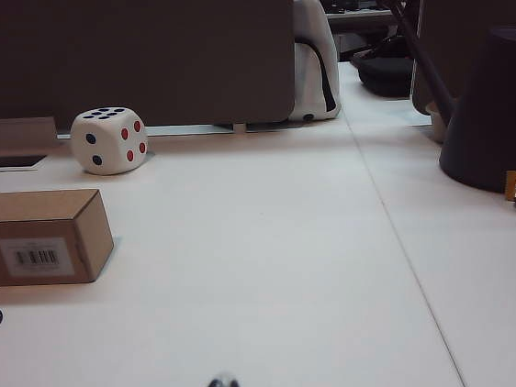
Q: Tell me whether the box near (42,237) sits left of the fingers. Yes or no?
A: yes
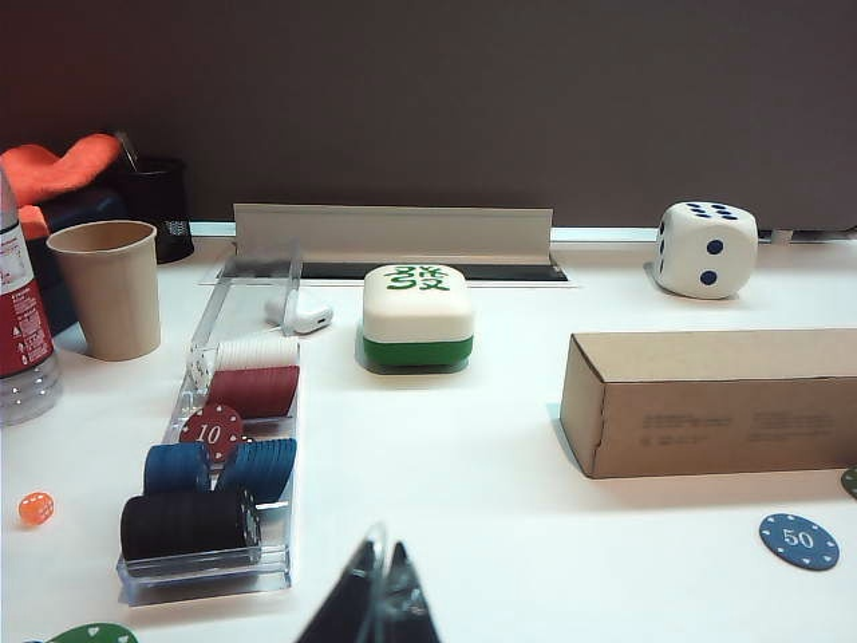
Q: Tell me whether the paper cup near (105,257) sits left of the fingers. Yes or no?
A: yes
